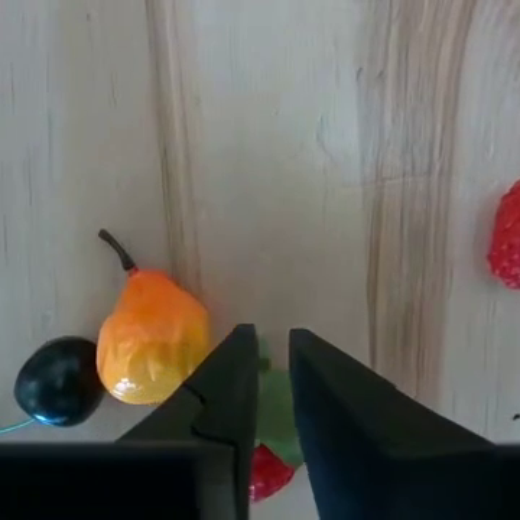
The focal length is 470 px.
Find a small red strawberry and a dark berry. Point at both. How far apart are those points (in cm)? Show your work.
Small red strawberry: at (265, 473), depth: about 11.7 cm
Dark berry: at (59, 382), depth: about 12.6 cm
Difference across the image: about 5.8 cm
Depth difference = 12.6 - 11.7 = 0.9 cm
Total distance = sqrt(difference across the image^2 + depth difference^2) = sqrt(5.8^2 + 0.9^2) = 5.9 cm
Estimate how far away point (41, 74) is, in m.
0.14
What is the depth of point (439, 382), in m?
0.13
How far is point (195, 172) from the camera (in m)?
0.14
